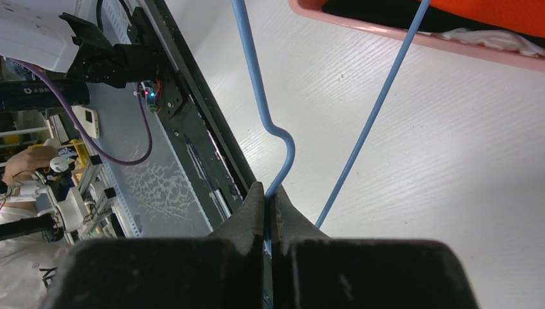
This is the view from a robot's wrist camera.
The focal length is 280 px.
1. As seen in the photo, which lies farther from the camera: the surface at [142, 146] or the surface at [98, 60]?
Probably the surface at [142, 146].
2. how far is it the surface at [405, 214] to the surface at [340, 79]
My estimate is 6.1 inches.
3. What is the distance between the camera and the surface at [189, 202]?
The camera is 21.4 inches from the surface at [189, 202].
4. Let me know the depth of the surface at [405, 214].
Its depth is about 11.2 inches.
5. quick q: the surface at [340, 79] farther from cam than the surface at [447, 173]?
Yep.
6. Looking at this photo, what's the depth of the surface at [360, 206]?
Depth: 12.4 inches.
